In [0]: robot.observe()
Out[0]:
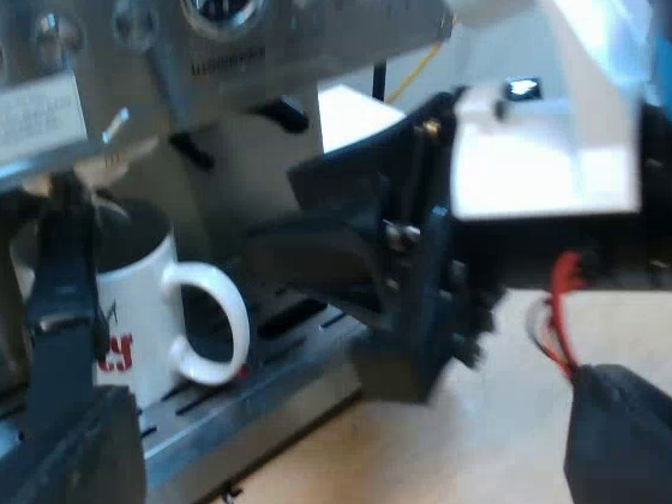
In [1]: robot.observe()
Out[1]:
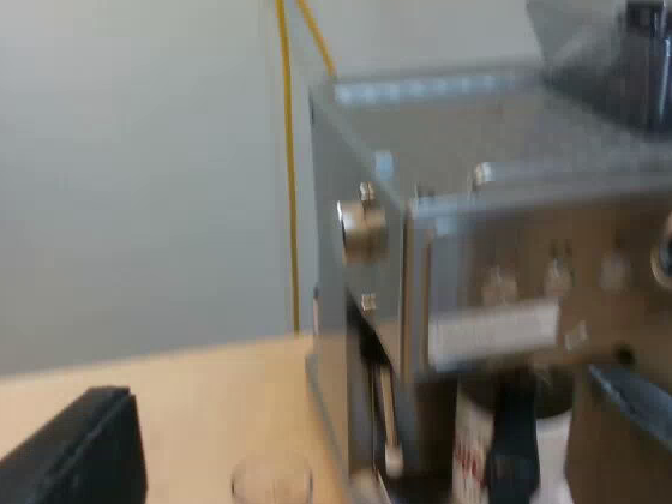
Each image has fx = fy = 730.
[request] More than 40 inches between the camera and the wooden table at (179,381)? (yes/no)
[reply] No
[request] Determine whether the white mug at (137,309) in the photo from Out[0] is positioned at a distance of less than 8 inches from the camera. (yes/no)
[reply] No
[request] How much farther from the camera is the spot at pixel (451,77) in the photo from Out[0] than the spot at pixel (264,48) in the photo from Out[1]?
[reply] 17.4 inches
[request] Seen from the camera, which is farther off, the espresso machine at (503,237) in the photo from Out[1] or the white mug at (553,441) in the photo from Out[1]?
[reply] The white mug
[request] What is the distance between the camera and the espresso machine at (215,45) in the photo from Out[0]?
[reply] 12.0 inches
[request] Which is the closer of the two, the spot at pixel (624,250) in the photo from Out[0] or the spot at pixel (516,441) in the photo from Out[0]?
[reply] The spot at pixel (624,250) in the photo from Out[0]
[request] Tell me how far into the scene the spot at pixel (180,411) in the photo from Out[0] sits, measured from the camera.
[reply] 16.0 inches
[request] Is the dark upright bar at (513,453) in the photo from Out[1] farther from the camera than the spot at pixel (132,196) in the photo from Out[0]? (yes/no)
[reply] No
